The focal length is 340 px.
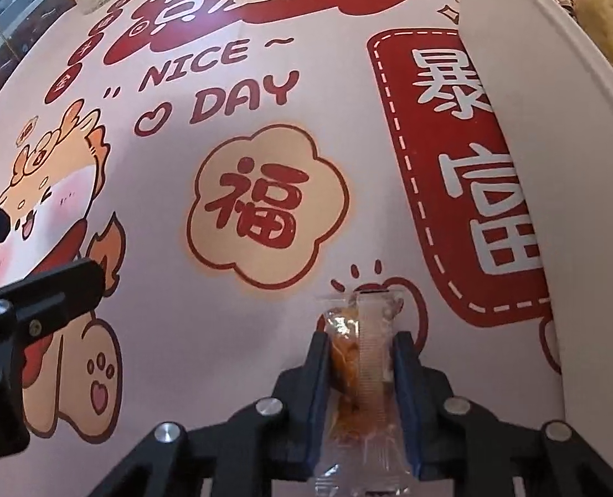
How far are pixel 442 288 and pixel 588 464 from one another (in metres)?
0.095

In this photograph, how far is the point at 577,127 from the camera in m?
0.079

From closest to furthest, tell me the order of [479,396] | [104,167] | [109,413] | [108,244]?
1. [479,396]
2. [109,413]
3. [108,244]
4. [104,167]

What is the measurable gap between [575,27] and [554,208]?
2.84 inches

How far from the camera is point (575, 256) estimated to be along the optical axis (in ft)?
0.303

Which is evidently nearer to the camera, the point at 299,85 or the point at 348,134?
the point at 348,134

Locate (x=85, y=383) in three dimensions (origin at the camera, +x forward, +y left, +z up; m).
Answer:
(0.141, 0.121, -0.069)

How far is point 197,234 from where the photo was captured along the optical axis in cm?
16.0

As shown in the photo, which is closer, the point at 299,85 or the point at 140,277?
the point at 140,277

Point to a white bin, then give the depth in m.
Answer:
(581,204), 0.085 m

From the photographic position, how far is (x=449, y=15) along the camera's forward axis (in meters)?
0.205

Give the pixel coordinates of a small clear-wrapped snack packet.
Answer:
(359, 371)

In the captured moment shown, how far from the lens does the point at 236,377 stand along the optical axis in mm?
131

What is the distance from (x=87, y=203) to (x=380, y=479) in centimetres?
21.7

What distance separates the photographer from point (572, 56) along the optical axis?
7.0 cm

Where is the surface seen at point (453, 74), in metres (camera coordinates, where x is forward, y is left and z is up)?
(0.176, -0.087, 0.110)

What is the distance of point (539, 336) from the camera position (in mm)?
113

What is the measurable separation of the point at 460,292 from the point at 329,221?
0.064 m

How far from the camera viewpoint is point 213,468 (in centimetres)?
6.1
